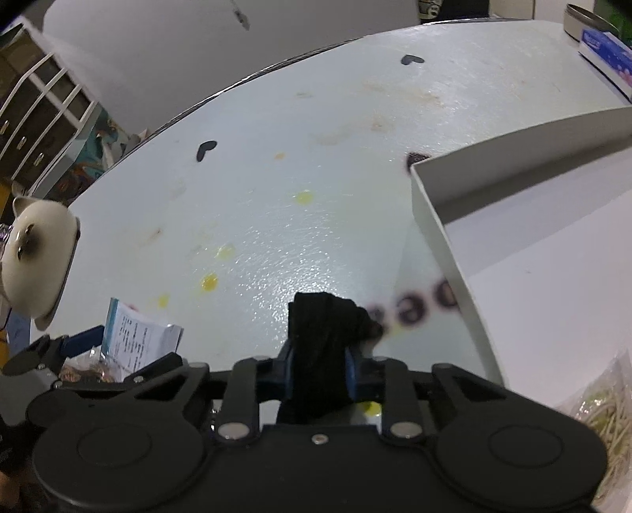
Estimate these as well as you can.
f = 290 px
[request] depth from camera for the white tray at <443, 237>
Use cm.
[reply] 13.3
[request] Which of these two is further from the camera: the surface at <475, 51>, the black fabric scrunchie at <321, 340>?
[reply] surface at <475, 51>
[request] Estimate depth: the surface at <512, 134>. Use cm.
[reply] 14.3
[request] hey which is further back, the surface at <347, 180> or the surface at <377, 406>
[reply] surface at <347, 180>
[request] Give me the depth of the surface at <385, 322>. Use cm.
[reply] 17.6
